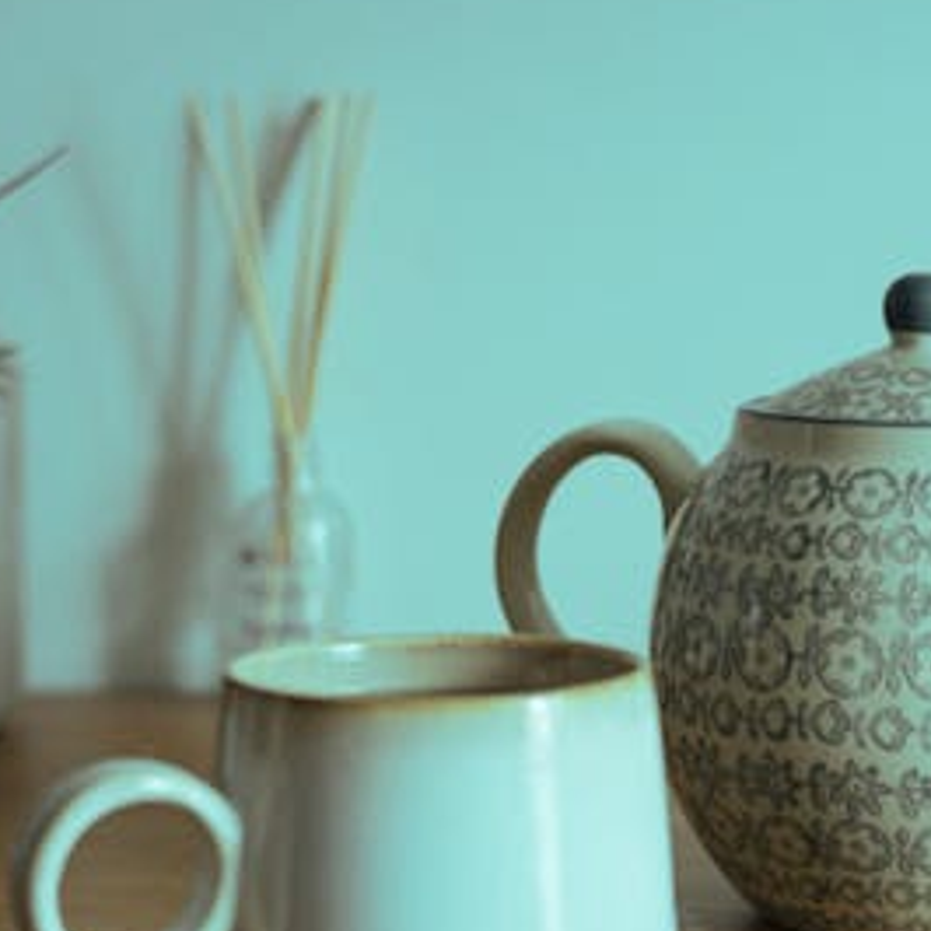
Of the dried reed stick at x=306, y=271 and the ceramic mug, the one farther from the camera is the dried reed stick.
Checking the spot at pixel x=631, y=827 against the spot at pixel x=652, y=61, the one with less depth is the spot at pixel x=631, y=827.
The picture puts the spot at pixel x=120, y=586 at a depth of 1.246 m.
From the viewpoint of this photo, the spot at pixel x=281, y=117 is 1.200 m away.
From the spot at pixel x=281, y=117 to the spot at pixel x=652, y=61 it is 0.123 m.
